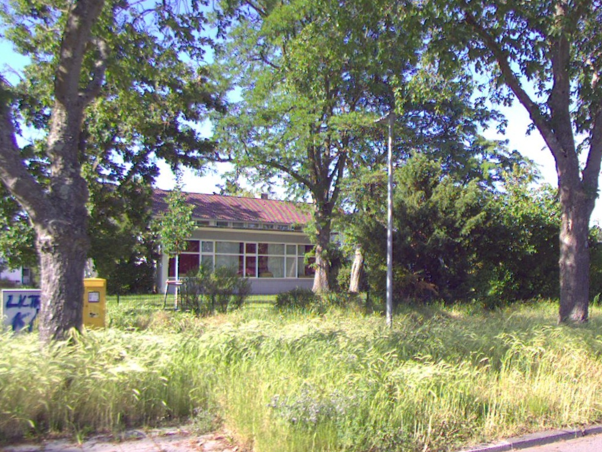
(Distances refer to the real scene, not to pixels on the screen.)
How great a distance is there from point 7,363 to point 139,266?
3258 cm

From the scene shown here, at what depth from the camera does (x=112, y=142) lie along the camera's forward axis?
17.4 metres

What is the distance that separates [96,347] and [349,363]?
2646 millimetres

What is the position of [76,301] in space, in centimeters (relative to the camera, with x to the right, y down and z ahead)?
(-248, 81, 685)

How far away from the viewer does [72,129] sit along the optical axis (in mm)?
7148

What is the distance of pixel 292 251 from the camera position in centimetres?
4323

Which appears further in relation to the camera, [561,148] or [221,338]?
[561,148]

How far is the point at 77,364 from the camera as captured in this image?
6488mm

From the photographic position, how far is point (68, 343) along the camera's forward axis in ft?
21.3

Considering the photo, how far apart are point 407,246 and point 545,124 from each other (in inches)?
426

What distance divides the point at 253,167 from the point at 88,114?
68.5ft

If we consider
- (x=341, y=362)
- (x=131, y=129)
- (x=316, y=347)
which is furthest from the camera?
(x=131, y=129)

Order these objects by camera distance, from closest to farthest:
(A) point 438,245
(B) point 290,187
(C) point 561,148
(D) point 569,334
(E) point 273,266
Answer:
1. (D) point 569,334
2. (C) point 561,148
3. (A) point 438,245
4. (B) point 290,187
5. (E) point 273,266

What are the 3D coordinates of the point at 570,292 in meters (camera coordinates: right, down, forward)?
(4.77, 1.11, 10.27)

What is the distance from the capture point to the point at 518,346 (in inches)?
308

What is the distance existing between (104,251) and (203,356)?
9959 millimetres

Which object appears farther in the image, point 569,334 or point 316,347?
point 569,334

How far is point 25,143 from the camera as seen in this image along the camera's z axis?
15.9 meters

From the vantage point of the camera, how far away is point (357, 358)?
6624mm

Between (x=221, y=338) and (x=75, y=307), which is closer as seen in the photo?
(x=75, y=307)

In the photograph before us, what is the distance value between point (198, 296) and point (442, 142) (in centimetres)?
2402

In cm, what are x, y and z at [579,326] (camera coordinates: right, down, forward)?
(396, 138, 823)

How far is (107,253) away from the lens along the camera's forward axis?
1596 cm
